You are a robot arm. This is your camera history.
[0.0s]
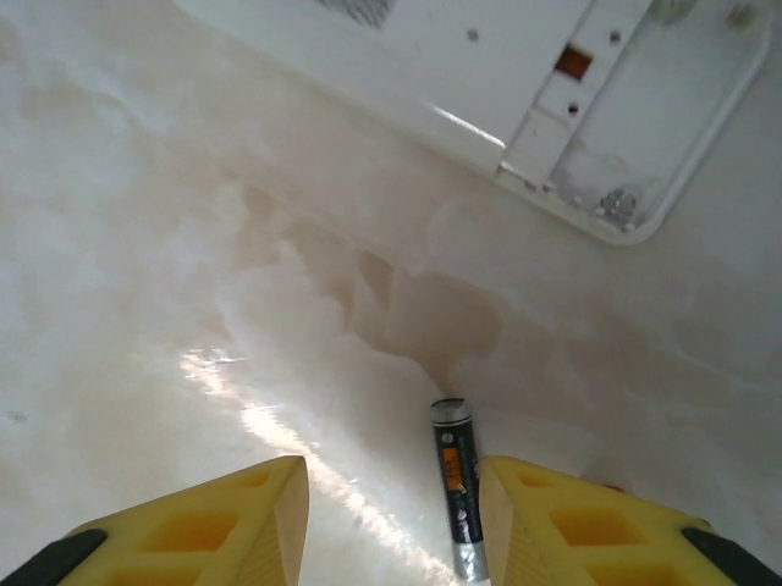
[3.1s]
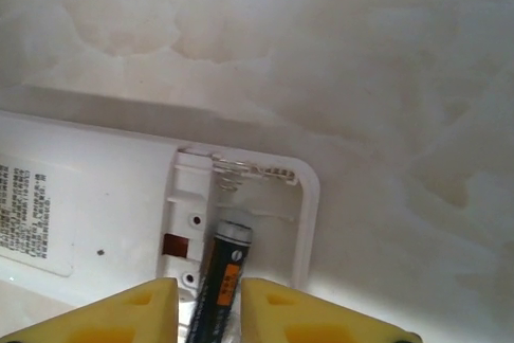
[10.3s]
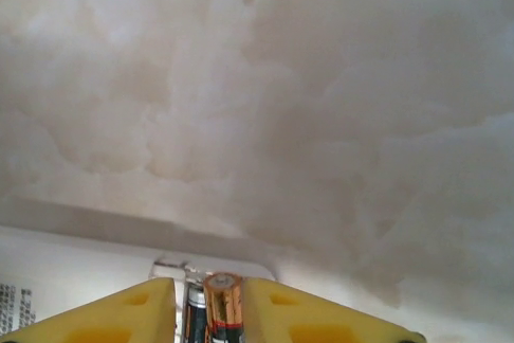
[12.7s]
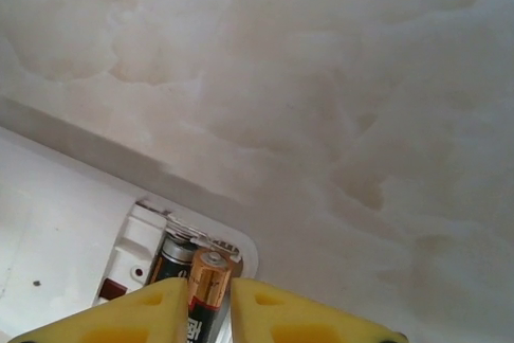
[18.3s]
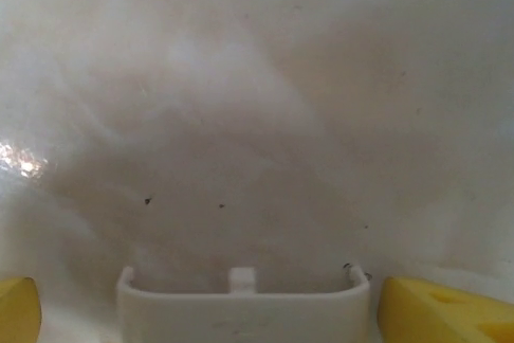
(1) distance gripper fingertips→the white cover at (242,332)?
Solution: 1.1 cm
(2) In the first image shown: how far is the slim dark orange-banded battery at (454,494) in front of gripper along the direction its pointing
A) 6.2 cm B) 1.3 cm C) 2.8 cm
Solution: B
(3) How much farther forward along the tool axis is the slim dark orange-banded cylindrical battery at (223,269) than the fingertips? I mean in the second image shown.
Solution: 1.2 cm
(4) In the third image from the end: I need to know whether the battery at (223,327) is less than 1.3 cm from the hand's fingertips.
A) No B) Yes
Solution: A
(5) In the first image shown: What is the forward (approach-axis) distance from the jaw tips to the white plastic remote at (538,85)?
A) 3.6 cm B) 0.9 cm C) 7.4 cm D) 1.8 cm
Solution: A
